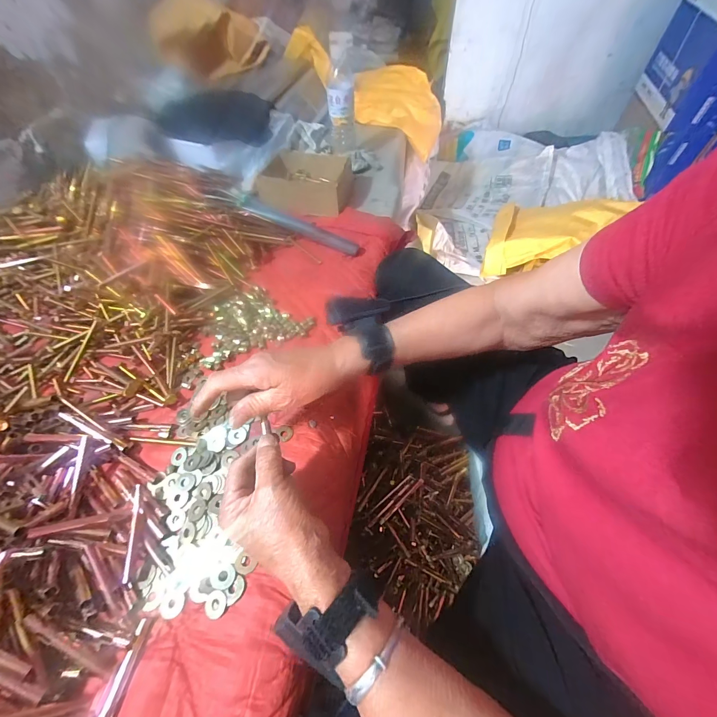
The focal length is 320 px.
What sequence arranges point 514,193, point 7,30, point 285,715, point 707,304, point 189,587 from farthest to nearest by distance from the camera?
point 514,193
point 7,30
point 189,587
point 285,715
point 707,304

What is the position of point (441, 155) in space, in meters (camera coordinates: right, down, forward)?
(0.401, -0.979, 1.538)

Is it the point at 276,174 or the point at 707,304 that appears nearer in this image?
the point at 707,304

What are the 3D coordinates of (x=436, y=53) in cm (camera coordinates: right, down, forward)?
(46.0, -180.0, 188.2)

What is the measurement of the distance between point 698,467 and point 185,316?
22.24 inches

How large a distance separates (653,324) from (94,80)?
1450mm

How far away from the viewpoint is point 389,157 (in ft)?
2.902

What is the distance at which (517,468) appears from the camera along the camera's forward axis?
0.349 m

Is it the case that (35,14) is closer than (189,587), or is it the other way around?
(189,587)

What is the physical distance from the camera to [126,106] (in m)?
1.044

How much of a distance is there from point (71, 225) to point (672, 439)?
2.830 feet

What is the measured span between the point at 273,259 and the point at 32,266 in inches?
16.40

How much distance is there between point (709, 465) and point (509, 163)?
1.644 metres

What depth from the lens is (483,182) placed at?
1491 mm

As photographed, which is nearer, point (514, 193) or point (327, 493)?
point (327, 493)

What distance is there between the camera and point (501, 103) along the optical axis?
4.985 feet

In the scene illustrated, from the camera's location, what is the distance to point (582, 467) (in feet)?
0.822

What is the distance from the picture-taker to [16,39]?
0.760 meters

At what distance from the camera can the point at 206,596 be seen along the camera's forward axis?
0.300 meters

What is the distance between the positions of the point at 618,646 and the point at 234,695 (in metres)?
0.286

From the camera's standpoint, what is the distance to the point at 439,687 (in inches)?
8.22

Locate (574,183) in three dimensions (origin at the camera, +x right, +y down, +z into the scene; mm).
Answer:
(881, -713, 1302)

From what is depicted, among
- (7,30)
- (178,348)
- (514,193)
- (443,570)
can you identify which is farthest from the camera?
(514,193)
